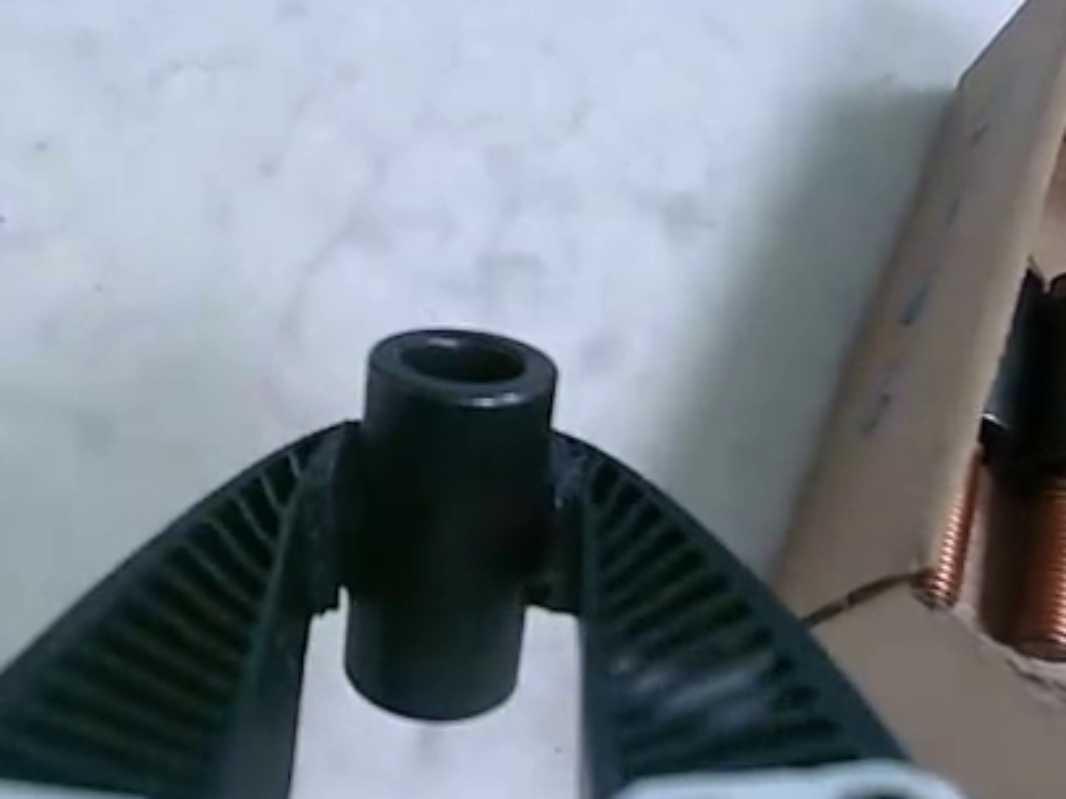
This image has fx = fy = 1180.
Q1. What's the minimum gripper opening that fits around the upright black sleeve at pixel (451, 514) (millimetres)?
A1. 20 millimetres

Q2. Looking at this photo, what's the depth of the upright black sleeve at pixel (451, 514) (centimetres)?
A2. 12.0 centimetres

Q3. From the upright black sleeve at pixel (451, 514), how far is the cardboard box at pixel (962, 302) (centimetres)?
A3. 10.4 centimetres

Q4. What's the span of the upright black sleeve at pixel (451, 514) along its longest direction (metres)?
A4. 0.042 metres

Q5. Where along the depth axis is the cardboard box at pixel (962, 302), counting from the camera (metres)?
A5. 0.185 metres

